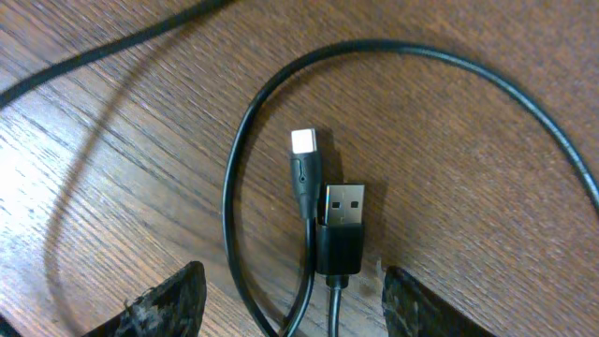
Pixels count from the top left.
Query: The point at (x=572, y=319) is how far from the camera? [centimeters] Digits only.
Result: 10
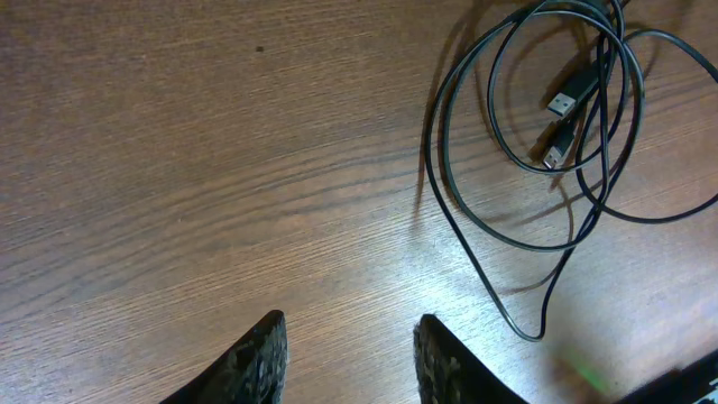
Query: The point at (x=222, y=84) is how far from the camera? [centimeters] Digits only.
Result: 18
